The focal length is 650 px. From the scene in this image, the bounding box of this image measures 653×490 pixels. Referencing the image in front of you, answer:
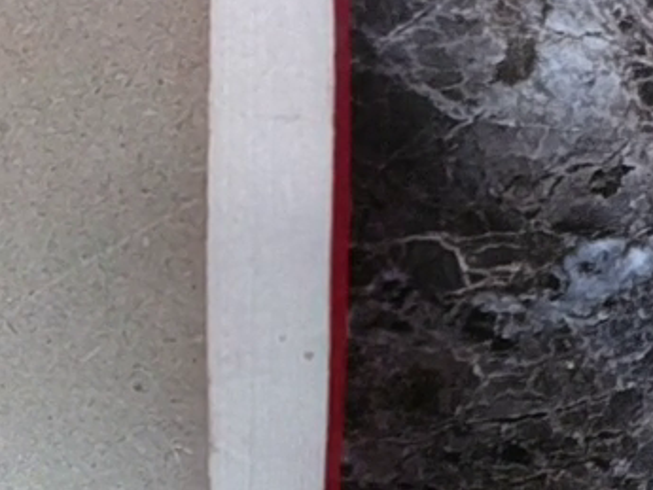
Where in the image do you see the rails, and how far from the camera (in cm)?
(273, 218), 7.7 cm

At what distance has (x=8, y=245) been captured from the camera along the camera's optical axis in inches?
3.70

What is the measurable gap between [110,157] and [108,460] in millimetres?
47

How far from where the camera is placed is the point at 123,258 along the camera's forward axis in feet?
0.305

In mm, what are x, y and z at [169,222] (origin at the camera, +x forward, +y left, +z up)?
(92, 23, 3)

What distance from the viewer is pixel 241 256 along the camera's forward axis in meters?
0.077

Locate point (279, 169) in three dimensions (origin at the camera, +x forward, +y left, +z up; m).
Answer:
(0.077, 0.006, 0.009)

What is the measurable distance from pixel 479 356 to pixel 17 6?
92 millimetres

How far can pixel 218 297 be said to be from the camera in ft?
0.254

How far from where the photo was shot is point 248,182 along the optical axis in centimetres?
7.7

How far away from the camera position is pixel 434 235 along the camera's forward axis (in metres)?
0.095

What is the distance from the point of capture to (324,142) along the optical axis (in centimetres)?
7.7

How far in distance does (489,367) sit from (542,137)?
35 mm

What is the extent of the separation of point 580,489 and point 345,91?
0.070m

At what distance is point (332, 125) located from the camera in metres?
0.078
